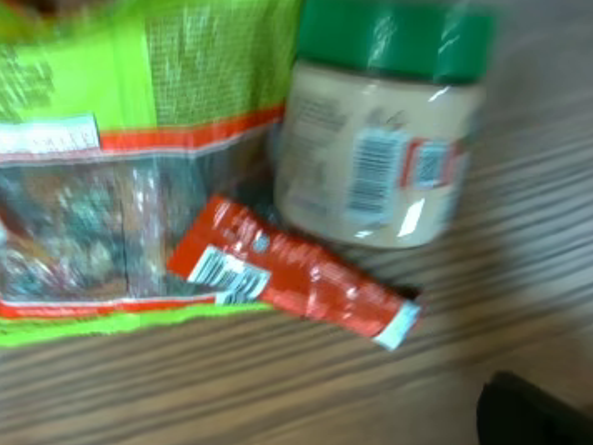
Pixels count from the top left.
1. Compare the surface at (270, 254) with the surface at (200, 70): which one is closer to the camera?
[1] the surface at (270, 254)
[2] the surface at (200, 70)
2
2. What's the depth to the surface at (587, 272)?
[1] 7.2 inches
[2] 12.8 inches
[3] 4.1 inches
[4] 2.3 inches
2
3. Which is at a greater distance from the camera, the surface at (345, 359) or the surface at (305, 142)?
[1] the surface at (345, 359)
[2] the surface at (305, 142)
1
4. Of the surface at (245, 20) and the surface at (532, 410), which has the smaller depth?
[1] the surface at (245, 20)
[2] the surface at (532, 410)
2
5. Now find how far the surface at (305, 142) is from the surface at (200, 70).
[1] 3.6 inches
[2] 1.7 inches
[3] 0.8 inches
2
